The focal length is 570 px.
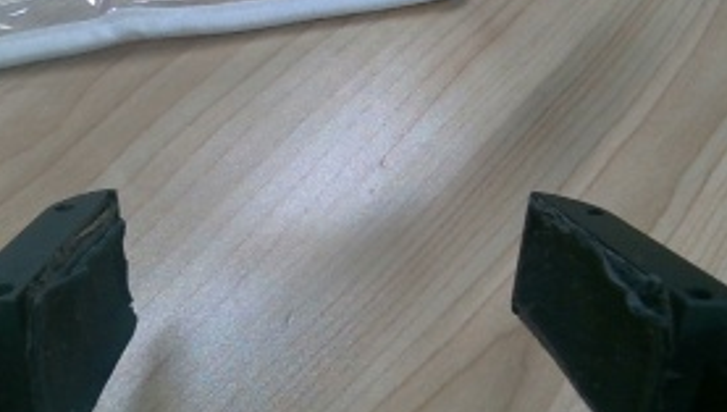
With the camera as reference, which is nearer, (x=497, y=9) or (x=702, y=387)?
(x=702, y=387)

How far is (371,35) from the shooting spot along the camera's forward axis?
0.179m

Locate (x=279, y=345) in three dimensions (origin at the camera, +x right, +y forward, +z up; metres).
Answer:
(-0.019, 0.128, -0.032)

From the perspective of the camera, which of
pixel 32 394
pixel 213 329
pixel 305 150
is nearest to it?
pixel 32 394

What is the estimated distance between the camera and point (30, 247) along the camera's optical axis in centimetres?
7.5

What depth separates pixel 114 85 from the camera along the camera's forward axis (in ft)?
0.507

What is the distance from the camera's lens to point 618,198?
16.5 centimetres

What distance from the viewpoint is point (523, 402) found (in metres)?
0.133

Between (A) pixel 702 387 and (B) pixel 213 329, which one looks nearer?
(A) pixel 702 387

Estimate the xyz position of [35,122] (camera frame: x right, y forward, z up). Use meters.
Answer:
(-0.088, 0.144, 0.023)

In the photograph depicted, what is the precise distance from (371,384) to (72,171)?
9.2 cm

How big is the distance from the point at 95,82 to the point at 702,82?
0.182 meters

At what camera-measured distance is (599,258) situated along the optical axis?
8.8 centimetres

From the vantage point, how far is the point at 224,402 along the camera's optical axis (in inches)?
4.71

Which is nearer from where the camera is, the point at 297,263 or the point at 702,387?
the point at 702,387

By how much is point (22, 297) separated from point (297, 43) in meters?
0.125

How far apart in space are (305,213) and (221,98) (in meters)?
0.043

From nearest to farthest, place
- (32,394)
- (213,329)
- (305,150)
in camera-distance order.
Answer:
(32,394) < (213,329) < (305,150)

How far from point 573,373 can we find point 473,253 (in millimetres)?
55

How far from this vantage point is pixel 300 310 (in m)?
0.133

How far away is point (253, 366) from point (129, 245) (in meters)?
0.043

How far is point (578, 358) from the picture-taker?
94mm

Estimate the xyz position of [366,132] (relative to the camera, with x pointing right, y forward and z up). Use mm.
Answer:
(0, 161, 20)
